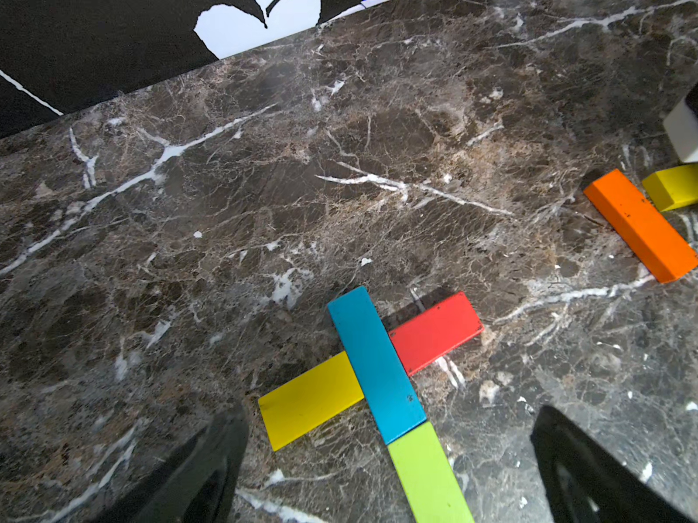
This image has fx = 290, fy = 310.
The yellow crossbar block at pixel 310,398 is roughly 1.2 inches across.
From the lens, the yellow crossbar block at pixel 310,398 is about 7.2 inches away.
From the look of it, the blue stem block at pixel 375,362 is 7.5 inches from the camera.
